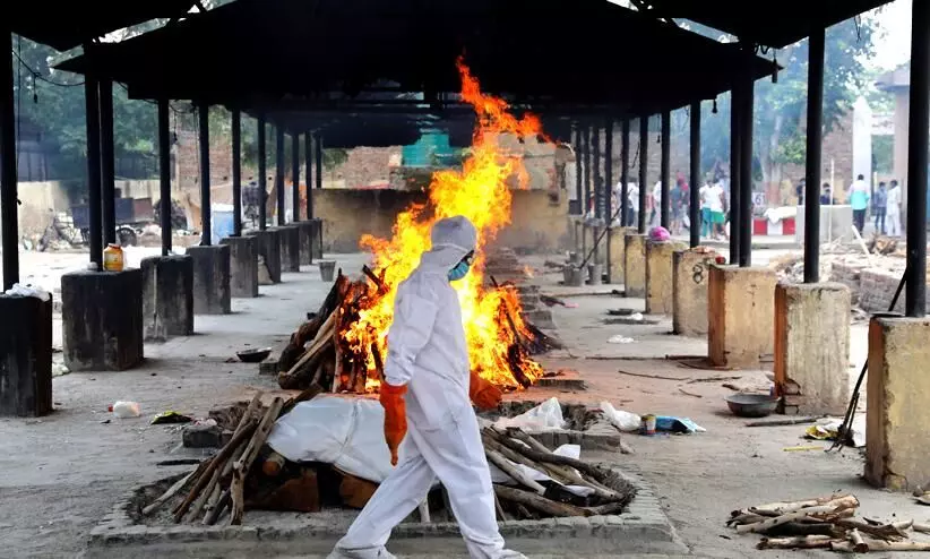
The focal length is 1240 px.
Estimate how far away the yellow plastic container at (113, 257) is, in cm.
1493.0
